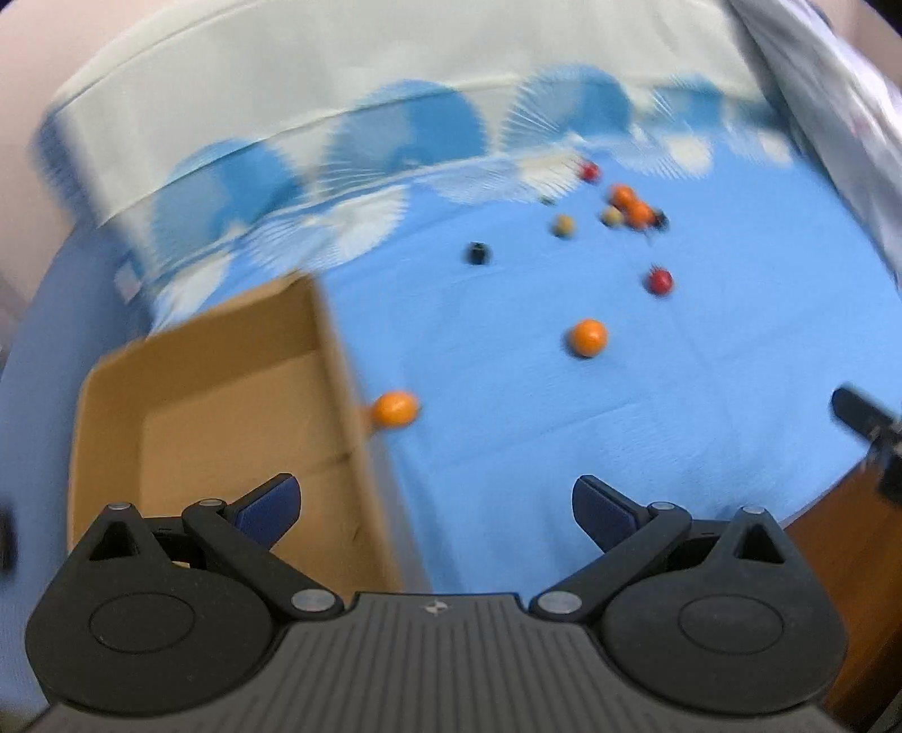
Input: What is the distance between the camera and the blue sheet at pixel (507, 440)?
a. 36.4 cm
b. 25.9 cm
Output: a.
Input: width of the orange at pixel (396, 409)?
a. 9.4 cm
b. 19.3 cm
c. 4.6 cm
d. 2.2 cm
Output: c.
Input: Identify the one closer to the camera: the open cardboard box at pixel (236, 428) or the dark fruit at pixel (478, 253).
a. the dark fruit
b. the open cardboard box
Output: b.
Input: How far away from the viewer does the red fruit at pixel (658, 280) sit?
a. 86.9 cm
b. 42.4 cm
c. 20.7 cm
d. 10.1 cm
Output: b.
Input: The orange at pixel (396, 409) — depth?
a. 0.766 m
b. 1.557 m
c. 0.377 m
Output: c.
